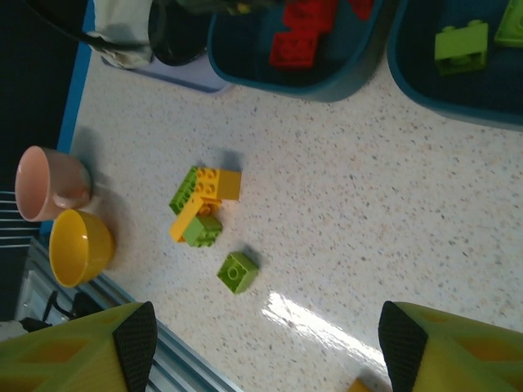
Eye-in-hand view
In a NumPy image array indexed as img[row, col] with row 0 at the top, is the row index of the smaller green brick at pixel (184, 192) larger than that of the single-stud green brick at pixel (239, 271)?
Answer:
no
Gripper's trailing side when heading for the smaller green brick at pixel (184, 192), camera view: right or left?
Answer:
right
